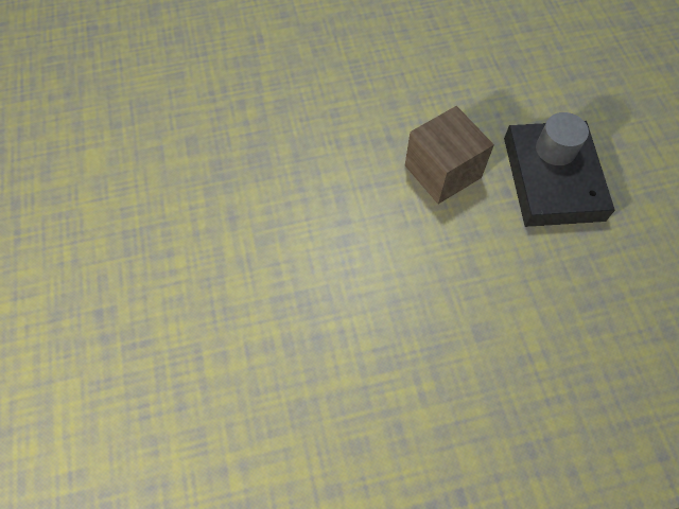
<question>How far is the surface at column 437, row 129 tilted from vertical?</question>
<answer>approx. 90 degrees</answer>
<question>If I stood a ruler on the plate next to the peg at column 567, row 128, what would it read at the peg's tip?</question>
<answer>approx. 2.0 cm</answer>
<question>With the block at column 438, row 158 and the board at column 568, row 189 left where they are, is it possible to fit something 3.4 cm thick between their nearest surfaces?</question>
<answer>no</answer>
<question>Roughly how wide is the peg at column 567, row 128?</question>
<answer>approx. 2.5 cm</answer>
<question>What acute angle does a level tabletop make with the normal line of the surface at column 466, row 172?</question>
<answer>approx. 0 degrees</answer>
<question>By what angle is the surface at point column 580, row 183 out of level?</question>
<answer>approx. 0 degrees</answer>
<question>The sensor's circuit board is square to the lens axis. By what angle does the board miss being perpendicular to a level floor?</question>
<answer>approx. 64 degrees</answer>
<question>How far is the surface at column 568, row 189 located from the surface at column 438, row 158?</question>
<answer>approx. 8.3 cm</answer>
